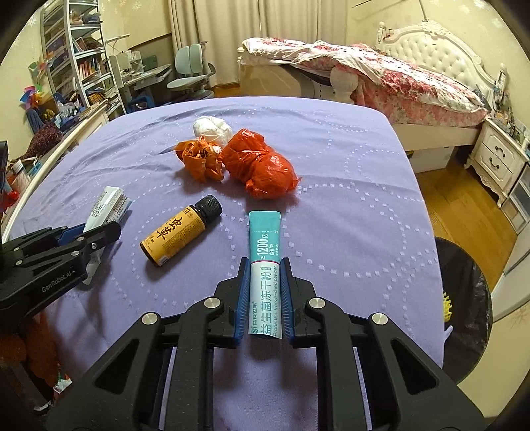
(1) A gripper sweeps horizontally across the image from the left edge to the right edge. Which does it pass first, the amber bottle at x=179, y=232 or the teal-and-white sachet at x=265, y=265?
Solution: The amber bottle
(2) A box must be placed so both the teal-and-white sachet at x=265, y=265 and the amber bottle at x=179, y=232 are to its right in the image. Which one should it sit just beside, the teal-and-white sachet at x=265, y=265 or the amber bottle at x=179, y=232?
Solution: The amber bottle
(3) Which fits the blank to make this true, farther from or closer to: 'the white wad is ___ the camera than the amber bottle at x=179, y=232'?
Solution: Farther from
(4) If you slide a sheet of paper up over the printed photo from its bottom edge, which of the amber bottle at x=179, y=232 or the white wad gets hidden first?
Solution: The amber bottle
